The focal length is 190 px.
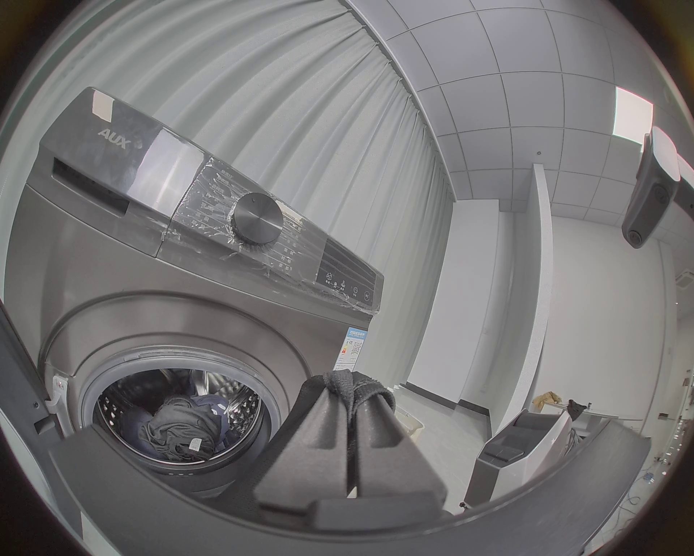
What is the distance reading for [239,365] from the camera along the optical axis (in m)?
0.213

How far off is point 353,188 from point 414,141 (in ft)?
3.690

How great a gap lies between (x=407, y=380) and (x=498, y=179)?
2990 millimetres

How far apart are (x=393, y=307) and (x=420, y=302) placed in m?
0.635

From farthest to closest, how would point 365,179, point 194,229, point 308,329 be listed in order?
point 365,179 > point 308,329 > point 194,229

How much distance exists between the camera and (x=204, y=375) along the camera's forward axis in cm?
39.7

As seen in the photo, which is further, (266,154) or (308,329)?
(266,154)

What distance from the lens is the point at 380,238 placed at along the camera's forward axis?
1.314 m

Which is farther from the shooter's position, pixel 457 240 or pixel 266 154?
pixel 457 240

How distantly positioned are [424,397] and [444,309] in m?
1.177

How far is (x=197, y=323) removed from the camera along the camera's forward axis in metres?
0.176

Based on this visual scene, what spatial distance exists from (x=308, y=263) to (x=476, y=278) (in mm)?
2650

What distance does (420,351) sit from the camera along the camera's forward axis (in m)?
2.283

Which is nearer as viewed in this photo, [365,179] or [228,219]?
[228,219]

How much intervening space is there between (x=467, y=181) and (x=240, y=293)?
3.127 metres

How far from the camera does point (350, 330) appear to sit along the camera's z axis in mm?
350

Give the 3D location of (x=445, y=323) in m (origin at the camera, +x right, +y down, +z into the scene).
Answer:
(1.309, 0.591, 2.234)

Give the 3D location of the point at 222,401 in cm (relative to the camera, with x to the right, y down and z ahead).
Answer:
(-32.7, 33.2, 39.1)

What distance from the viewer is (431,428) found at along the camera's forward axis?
124.6 cm

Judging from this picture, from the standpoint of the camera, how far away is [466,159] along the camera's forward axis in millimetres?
1906

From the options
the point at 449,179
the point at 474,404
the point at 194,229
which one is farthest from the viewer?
the point at 449,179

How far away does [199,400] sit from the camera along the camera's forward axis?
35.3cm

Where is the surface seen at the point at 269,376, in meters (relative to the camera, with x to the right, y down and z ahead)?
(-0.114, 0.149, 0.251)
